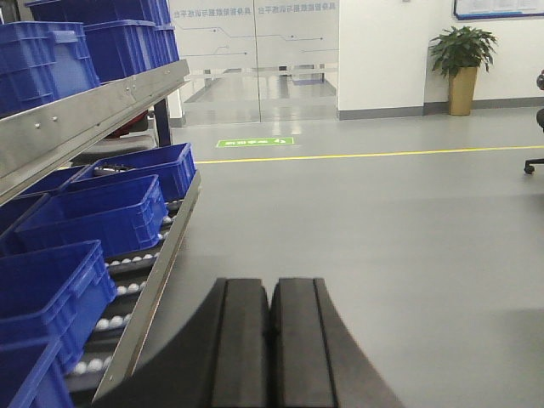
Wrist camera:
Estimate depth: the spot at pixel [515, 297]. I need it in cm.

Estimated at 161.8 centimetres.

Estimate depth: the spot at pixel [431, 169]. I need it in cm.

Estimated at 306.8 centimetres.

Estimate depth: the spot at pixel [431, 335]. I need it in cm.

Estimated at 145.5 centimetres.

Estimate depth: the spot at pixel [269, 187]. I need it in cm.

Estimated at 290.9 centimetres.

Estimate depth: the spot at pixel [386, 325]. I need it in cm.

Estimated at 151.0 centimetres.

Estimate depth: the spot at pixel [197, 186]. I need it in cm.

Estimated at 206.0 centimetres.

